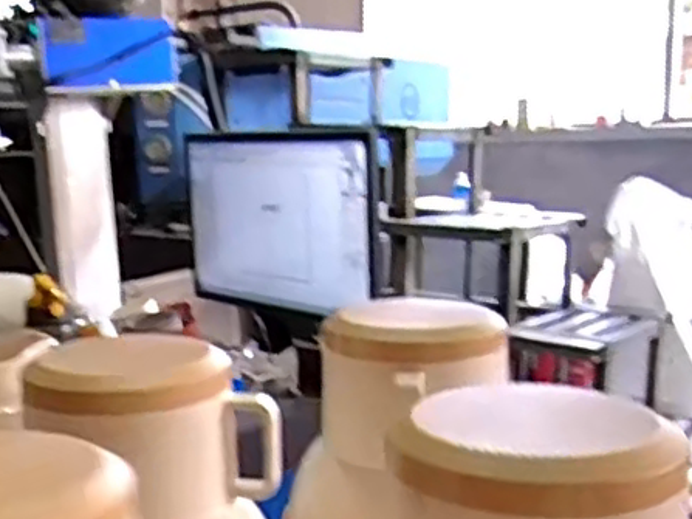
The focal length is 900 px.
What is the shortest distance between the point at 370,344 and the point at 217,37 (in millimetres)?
2473

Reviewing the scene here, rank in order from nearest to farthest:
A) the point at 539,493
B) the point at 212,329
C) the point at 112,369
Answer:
the point at 539,493 < the point at 112,369 < the point at 212,329

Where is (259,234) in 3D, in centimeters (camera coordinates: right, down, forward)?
(-14.0, -3.9, 143.7)

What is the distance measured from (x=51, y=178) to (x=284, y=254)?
544mm

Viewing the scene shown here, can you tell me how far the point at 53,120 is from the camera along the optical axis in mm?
1639

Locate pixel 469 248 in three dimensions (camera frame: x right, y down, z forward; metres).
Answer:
(0.379, -0.031, 2.854)

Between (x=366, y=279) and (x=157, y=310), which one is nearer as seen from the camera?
(x=366, y=279)

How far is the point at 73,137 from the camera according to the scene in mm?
1667

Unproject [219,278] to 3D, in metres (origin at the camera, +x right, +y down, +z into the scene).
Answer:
(-0.218, 0.032, 1.526)

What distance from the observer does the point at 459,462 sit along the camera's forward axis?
309mm

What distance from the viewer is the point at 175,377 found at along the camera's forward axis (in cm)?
42.4

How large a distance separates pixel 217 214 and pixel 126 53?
1.112 ft

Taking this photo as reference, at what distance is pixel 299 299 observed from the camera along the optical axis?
136.9 centimetres

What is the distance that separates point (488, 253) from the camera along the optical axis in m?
2.812

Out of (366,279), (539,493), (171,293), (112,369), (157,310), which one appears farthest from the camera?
(171,293)

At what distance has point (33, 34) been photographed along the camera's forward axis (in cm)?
144.8

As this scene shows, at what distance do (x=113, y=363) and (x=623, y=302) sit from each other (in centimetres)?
253.7

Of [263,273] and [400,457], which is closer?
[400,457]

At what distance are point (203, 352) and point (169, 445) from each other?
0.175 ft

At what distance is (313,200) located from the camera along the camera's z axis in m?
1.342

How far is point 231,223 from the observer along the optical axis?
1.483 metres

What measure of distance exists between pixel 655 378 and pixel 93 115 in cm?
171.1

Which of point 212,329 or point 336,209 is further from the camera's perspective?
point 212,329
